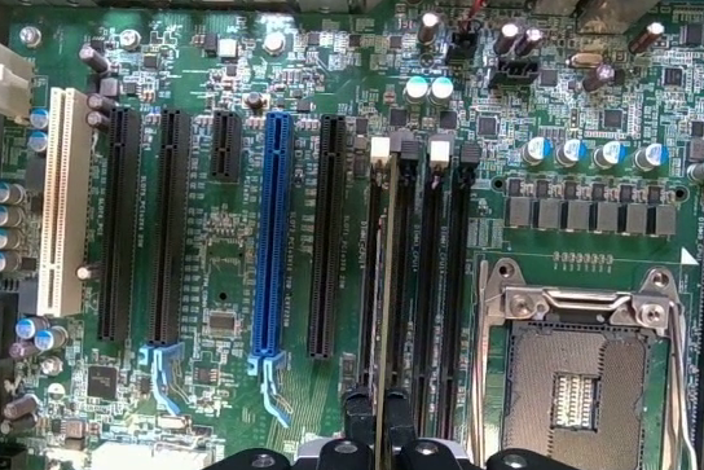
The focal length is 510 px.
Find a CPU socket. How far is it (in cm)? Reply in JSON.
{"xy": [575, 387], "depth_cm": 18.7}
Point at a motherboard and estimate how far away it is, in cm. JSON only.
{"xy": [218, 299], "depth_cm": 19.9}
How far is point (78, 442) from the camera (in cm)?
20.2
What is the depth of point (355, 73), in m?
0.195
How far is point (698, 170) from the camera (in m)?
0.182
